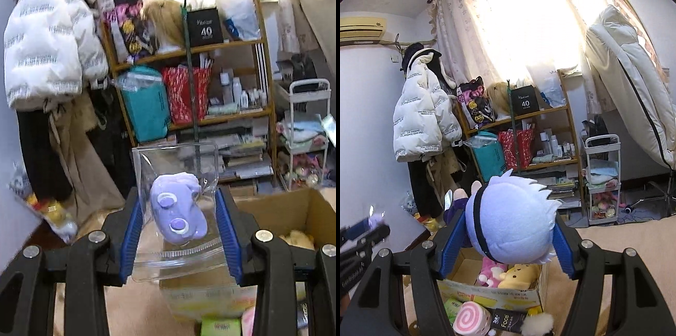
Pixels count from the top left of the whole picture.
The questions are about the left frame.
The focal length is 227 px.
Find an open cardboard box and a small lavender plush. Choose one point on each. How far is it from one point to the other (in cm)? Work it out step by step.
Open cardboard box: at (326, 219), depth ≈ 26.6 cm
Small lavender plush: at (178, 214), depth ≈ 10.8 cm
Offset in the image plane ≈ 23.3 cm
Depth offset = 26.6 - 10.8 = 15.8 cm
Distance = √(offset in the image plane² + depth offset²) = √(23.3² + 15.8²) = 28.2 cm
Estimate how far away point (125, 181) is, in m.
1.144
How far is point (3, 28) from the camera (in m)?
0.845
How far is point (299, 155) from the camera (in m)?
1.135
